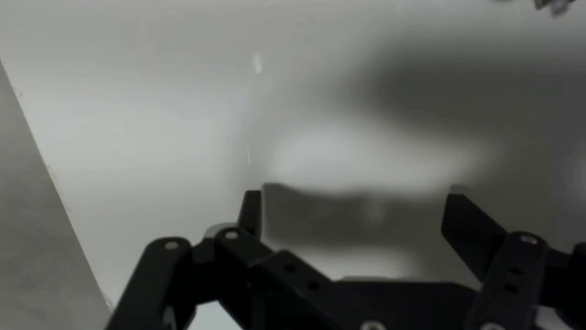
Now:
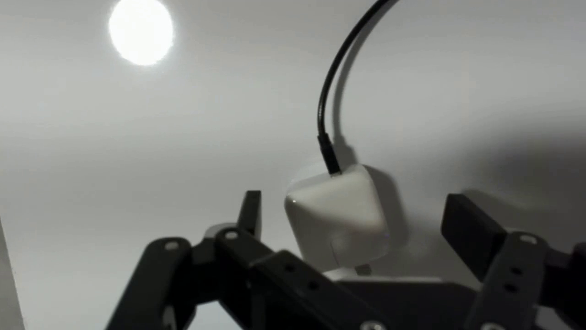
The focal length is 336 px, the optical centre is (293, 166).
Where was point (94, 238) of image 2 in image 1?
[144, 26]
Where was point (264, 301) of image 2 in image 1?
on the gripper
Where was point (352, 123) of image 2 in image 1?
out of view
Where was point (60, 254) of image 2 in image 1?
[91, 63]
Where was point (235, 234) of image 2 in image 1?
on the gripper
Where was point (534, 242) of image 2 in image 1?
on the gripper
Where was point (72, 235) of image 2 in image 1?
[105, 26]
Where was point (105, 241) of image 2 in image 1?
[161, 28]
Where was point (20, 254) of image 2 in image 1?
[25, 73]
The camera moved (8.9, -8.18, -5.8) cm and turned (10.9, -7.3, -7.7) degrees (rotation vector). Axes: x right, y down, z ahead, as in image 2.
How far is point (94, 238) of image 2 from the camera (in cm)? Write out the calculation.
Same point in image 1: (144, 26)
Lens distortion: small
Corrected for the turn = (144, 26) rotated by (-10.9, 7.3, 7.7) degrees = (214, 87)
Shift in y = 87 − 238 = -151 px
Pixels from centre = 87 − 166 = -79 px
Depth = (focal length × move down − pixels from centre × move ahead) / shift = (336 × (-8.18) − (-79) × (-5.8)) / (-151) = (-2748.48 − 458.2) / (-151) = -3206.68 / (-151) = 21.2 cm
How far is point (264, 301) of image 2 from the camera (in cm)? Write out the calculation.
Same point in image 1: it moves with the camera, so can't triangulate
Depth by eye ≈ 9.5 cm
